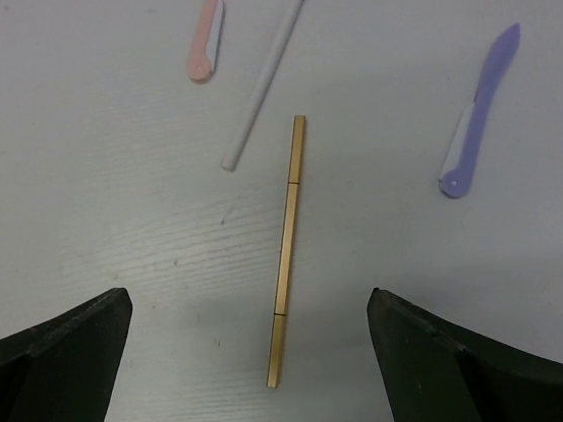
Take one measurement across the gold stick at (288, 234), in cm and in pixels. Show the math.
Actual size ≈ 15.3 cm
Edges: (272, 388), (301, 116)
Size in pixels = √((301 - 272)² + (388 - 116)²) = 274 px
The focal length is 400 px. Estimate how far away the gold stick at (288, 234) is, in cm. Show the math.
Distance = focal length · actual size / size in pixels = 400 · 15.3 / 274 = 22.3 cm
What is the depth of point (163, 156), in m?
0.237
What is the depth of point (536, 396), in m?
0.060
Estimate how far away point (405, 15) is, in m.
0.230
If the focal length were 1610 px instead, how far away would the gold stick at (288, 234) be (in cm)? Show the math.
Distance = focal length · actual size / size in pixels = 1610 · 15.3 / 274 = 89.9 cm
